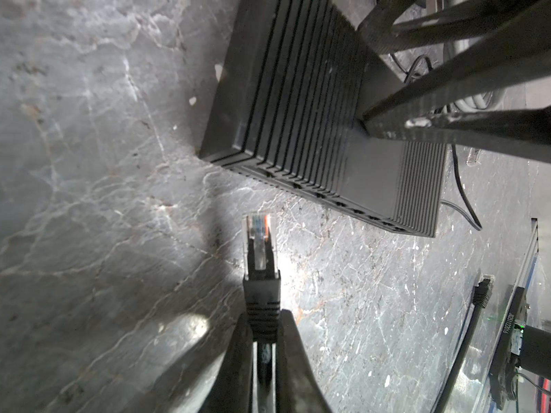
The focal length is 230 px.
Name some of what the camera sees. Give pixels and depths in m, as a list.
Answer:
- plug (258, 237): 0.081 m
- switch (293, 107): 0.079 m

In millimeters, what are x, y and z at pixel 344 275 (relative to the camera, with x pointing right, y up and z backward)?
(41, -38, -144)

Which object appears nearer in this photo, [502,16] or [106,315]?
[106,315]

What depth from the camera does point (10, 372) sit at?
60 mm

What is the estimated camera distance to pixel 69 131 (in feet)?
0.207

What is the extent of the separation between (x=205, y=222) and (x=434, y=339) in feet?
0.829

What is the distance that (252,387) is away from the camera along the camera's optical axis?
0.216 feet

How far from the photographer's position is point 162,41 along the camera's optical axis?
0.248ft

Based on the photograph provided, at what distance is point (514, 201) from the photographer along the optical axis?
0.424 meters

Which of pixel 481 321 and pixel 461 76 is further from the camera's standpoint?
pixel 481 321

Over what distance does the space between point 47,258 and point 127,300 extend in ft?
0.082

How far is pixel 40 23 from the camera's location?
5.7 centimetres

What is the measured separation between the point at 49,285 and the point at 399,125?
0.129m

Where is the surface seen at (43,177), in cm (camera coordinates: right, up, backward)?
(-6.4, 0.8, -6.0)

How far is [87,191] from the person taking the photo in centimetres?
6.6

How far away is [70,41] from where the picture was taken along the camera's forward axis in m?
0.061

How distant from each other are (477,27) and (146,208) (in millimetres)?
163

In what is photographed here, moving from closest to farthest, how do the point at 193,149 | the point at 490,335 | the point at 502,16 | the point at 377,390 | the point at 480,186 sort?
the point at 193,149 < the point at 502,16 < the point at 377,390 < the point at 480,186 < the point at 490,335
